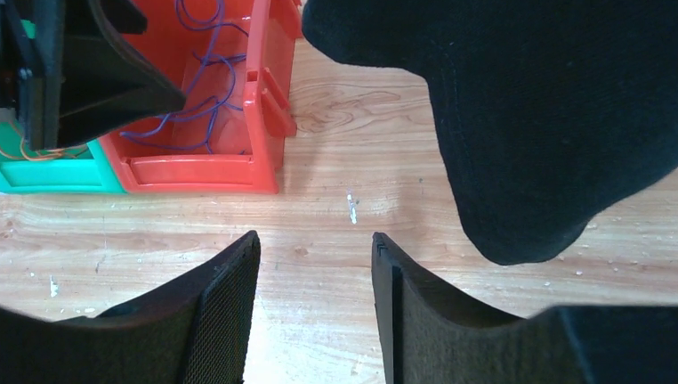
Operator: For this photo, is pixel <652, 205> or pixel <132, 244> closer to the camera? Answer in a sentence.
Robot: Of pixel <652, 205> and pixel <132, 244>, the shallower in depth is pixel <652, 205>.
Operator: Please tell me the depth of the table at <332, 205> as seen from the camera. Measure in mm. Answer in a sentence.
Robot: Looking through the camera, the table at <332, 205> is about 274 mm away.
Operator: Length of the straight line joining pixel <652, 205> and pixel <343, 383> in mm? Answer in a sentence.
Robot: Pixel <652, 205> and pixel <343, 383> are 217 mm apart.
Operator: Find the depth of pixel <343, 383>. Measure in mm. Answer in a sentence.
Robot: Along the camera's viewing axis, pixel <343, 383> is 240 mm out.
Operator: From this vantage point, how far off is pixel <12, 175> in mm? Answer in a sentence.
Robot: Pixel <12, 175> lies at roughly 294 mm from the camera.
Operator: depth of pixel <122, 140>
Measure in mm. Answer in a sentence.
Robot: Looking through the camera, pixel <122, 140> is about 267 mm away.
